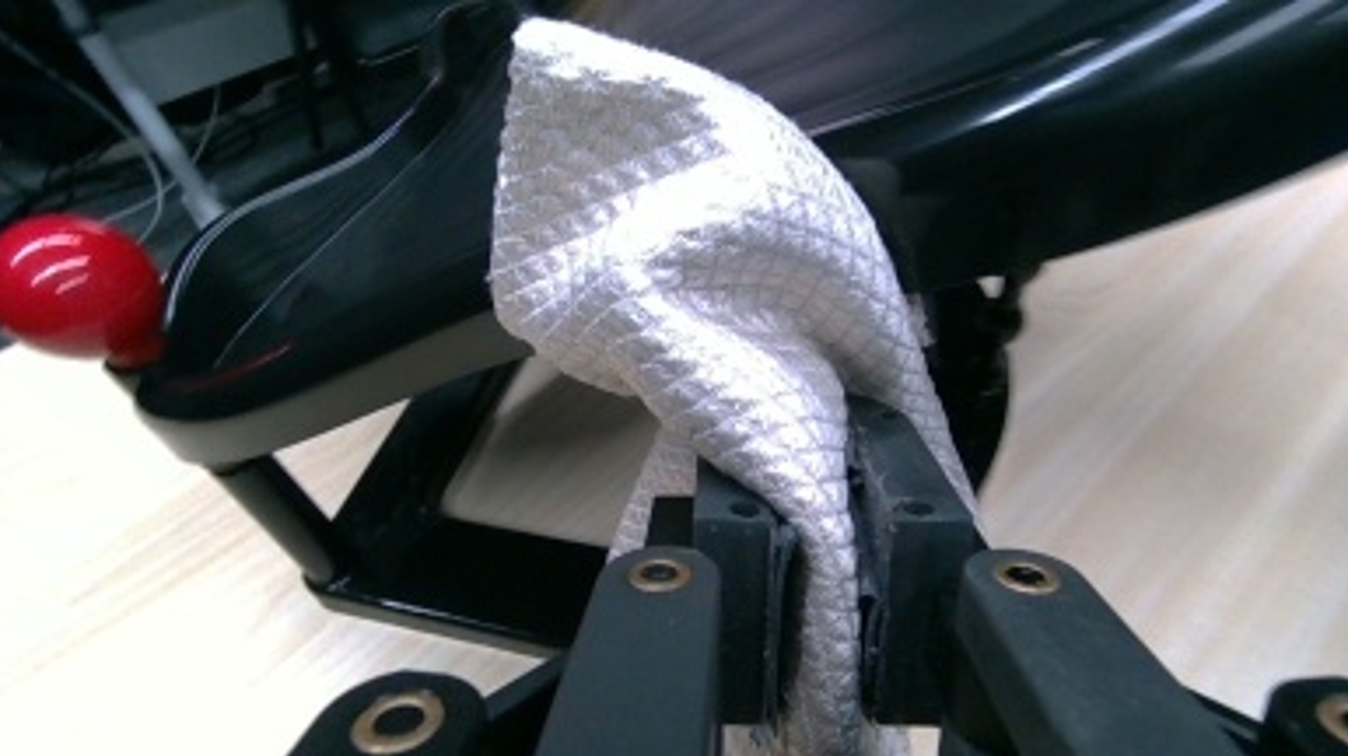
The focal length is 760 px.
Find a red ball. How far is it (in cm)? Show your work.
Location: (75, 274)
Edges: (70, 355), (81, 219)
Apparent size = sqrt((81 - 70)^2 + (355 - 219)^2) = 136 px
Physical size: about 3.0 cm
Distance from the camera = focal length * physical size / apparent size = 760 * 3.0 / 136 = 16.8 cm
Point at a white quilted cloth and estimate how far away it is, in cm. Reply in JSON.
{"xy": [691, 278], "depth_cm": 8.5}
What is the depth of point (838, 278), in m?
0.088
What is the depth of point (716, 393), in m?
0.084
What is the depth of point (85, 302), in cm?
16.2
